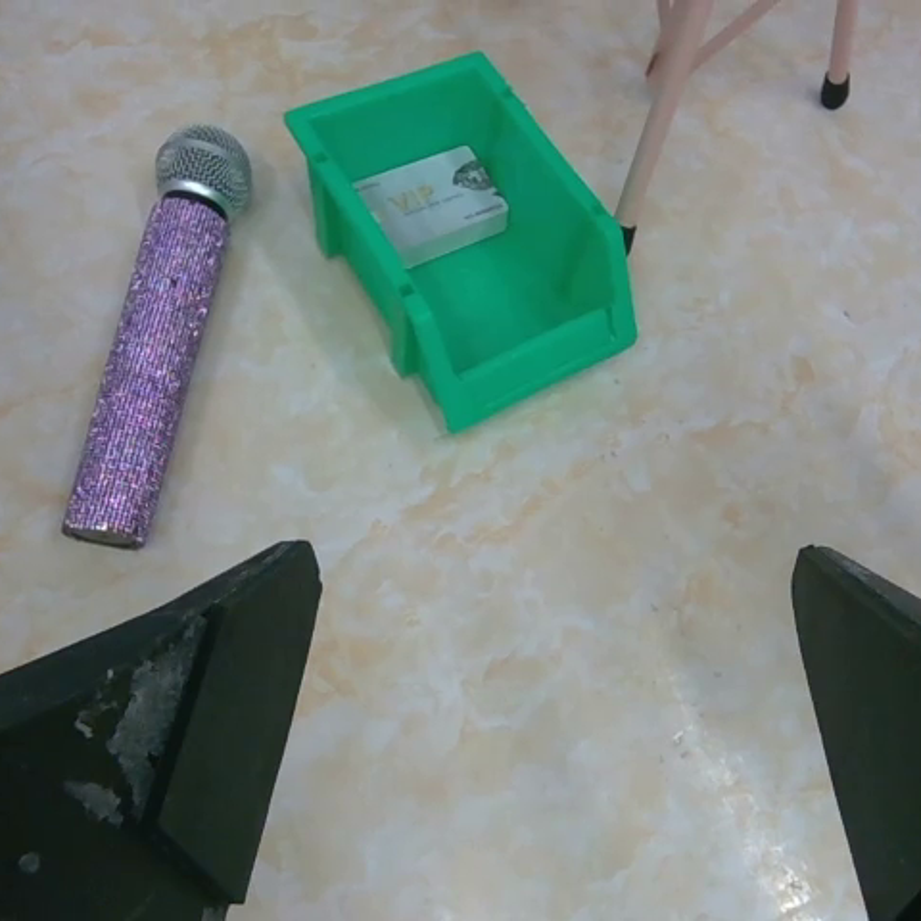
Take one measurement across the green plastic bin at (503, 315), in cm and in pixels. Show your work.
Actual size ≈ 18.3 cm
Opposite edges: (392, 82), (544, 387)
Apparent size = √((544 - 392)² + (387 - 82)²) = 341 px
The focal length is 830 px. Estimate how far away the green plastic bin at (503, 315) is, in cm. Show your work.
Distance from the camera = focal length · actual size / apparent size = 830 · 18.3 / 341 = 44.5 cm
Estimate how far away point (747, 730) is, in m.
0.415
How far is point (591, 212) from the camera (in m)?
0.429
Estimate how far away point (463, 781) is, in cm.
38.3
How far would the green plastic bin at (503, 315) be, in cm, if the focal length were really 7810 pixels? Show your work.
Distance from the camera = focal length · actual size / apparent size = 7810 · 18.3 / 341 = 419.1 cm
